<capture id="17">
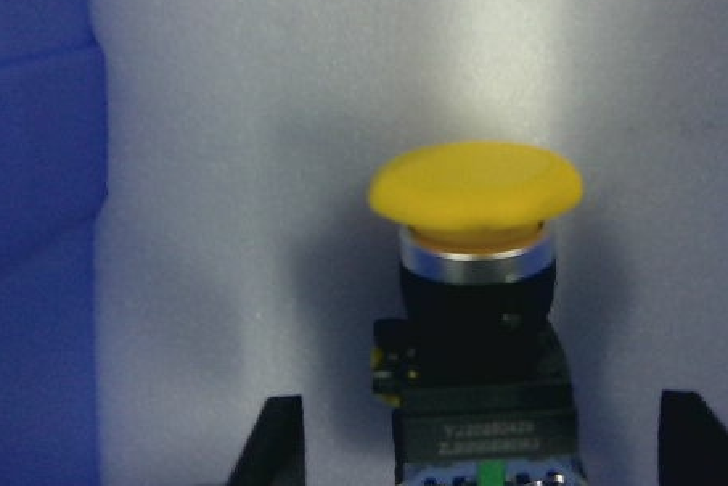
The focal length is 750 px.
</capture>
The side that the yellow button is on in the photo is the right.
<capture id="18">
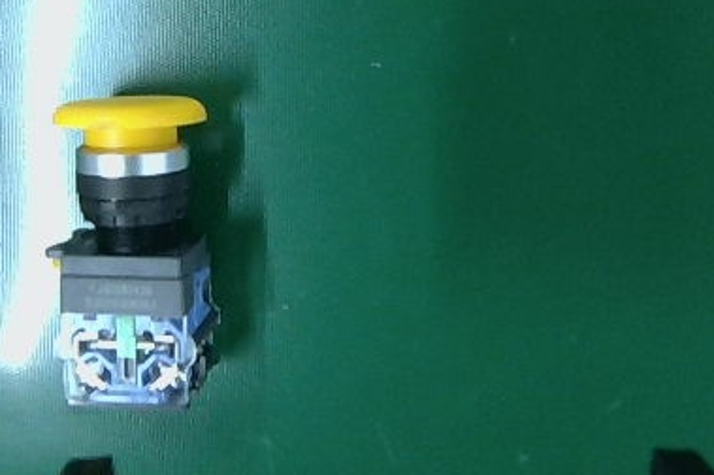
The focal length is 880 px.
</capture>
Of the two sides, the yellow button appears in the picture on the left.
